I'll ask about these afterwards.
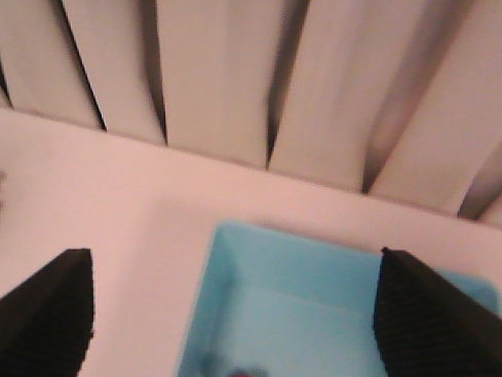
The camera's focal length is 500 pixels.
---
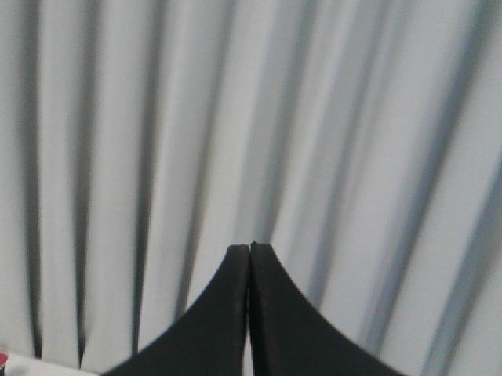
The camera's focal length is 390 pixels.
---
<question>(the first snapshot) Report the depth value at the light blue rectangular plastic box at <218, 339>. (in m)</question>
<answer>0.483 meters.</answer>
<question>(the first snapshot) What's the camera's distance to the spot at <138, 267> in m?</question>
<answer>0.526 meters.</answer>
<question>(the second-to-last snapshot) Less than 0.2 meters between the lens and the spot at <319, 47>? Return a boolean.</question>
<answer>False</answer>
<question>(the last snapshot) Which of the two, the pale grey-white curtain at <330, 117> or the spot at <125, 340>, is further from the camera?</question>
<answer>The spot at <125, 340>.</answer>
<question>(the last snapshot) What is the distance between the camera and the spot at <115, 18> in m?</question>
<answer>0.605 meters.</answer>
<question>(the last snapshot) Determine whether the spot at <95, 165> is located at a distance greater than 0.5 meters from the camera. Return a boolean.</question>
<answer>True</answer>
